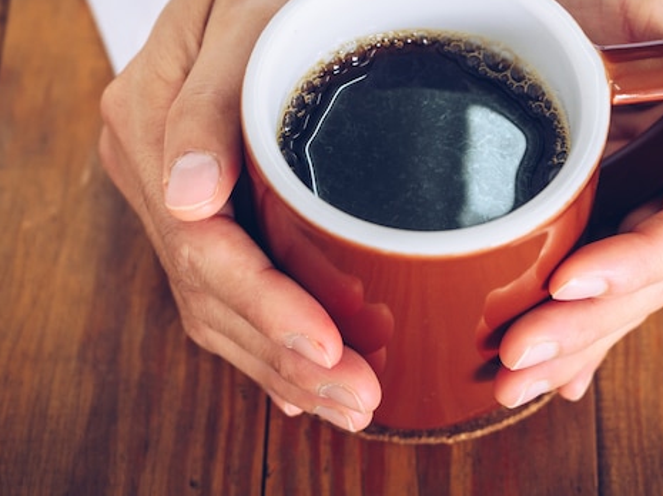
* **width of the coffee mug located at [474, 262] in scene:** 3.5 inches
